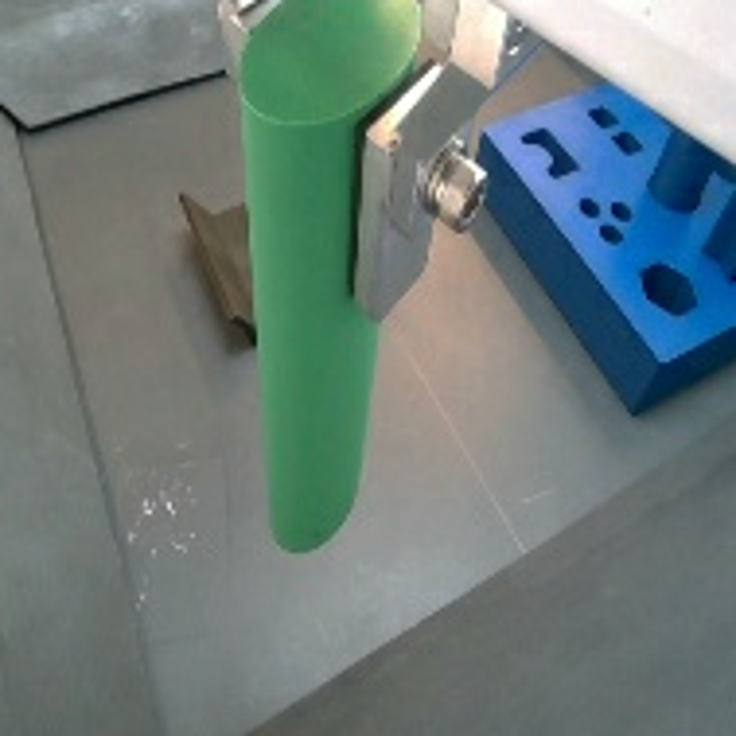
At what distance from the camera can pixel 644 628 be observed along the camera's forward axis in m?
0.322

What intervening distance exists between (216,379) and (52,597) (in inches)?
6.97

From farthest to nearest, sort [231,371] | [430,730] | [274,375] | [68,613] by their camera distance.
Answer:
[231,371] → [68,613] → [430,730] → [274,375]

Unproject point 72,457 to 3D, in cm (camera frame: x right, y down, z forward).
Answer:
(-20.1, 4.6, 39.6)

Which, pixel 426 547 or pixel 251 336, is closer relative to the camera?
pixel 426 547

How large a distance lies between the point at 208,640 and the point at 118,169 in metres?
0.370

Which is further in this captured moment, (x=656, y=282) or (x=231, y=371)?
(x=656, y=282)

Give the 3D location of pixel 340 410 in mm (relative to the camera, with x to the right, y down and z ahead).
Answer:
(-8, 9, 171)

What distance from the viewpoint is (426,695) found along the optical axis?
32.9 cm

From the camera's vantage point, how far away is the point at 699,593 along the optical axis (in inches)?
13.07

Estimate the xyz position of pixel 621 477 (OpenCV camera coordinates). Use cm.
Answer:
(18.5, 6.0, 47.0)

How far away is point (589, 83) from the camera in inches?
28.23

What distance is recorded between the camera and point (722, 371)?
527 millimetres

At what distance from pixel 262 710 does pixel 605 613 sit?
0.199 metres

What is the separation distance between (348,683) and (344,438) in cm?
21.4

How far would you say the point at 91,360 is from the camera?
0.465 m

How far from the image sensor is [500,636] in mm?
352

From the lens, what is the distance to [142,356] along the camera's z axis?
472 millimetres

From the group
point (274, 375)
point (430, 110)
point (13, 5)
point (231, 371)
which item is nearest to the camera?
point (430, 110)

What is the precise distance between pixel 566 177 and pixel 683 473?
0.702 feet

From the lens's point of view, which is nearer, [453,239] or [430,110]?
[430,110]

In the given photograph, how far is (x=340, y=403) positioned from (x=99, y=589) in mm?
263

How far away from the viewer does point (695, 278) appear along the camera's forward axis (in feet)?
1.651
